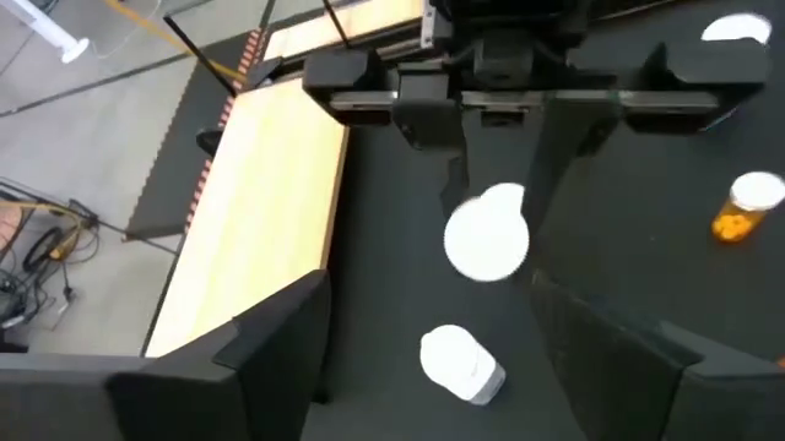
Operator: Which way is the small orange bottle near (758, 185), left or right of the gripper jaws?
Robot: right
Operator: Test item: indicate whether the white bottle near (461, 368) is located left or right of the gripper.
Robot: right
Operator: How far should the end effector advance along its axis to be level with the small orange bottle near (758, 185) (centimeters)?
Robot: 15.8
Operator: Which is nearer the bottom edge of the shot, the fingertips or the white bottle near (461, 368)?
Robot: the white bottle near (461, 368)
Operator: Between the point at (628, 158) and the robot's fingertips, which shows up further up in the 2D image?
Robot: the point at (628, 158)
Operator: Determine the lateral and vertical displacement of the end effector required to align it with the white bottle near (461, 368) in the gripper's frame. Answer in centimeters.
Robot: 3.2 right and 12.0 down
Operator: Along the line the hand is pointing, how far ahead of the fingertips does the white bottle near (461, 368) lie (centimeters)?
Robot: 11.4
